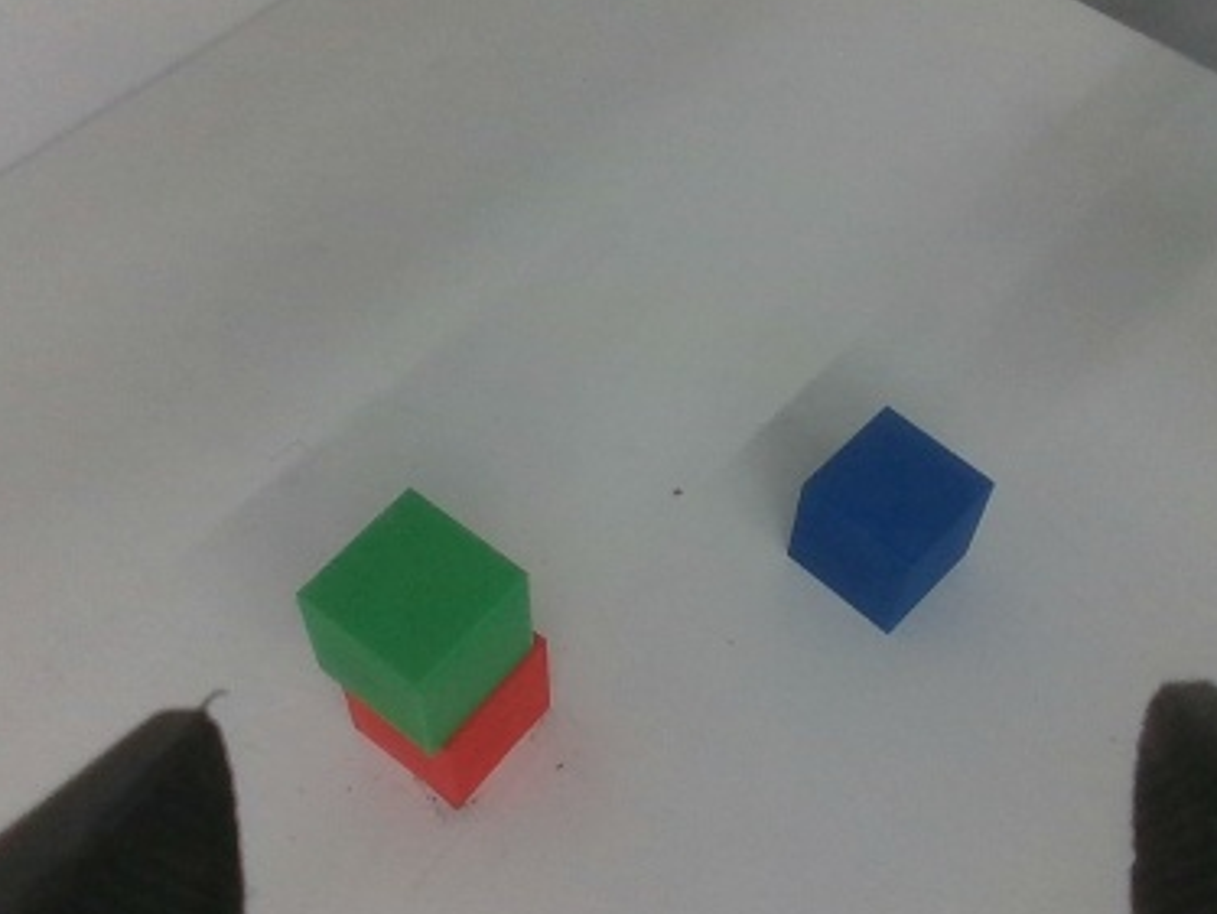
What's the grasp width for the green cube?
6.4 centimetres
